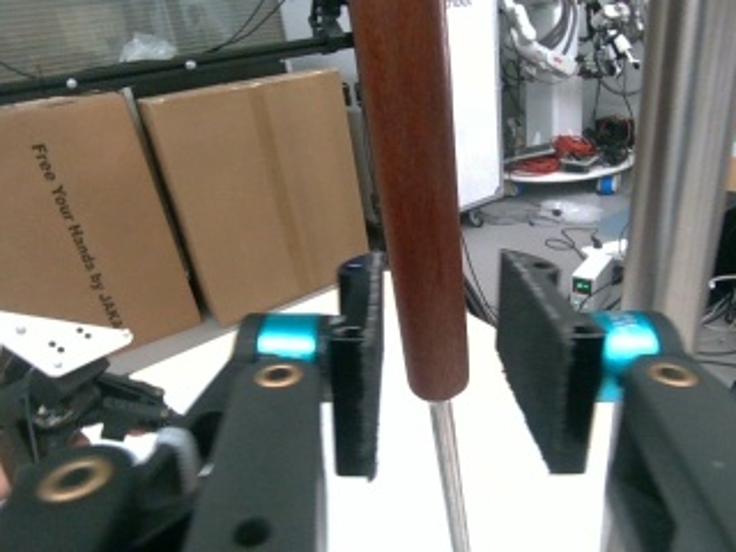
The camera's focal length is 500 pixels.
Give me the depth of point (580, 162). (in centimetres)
Roughly 284.6 cm from the viewpoint.
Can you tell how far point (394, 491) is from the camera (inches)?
Around 17.4 in.
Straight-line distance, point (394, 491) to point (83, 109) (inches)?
It's about 69.5 in.
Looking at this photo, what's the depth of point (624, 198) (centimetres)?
268.6 cm or so.
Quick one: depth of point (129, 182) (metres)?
Its depth is about 1.852 m.
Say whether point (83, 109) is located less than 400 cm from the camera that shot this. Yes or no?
Yes.
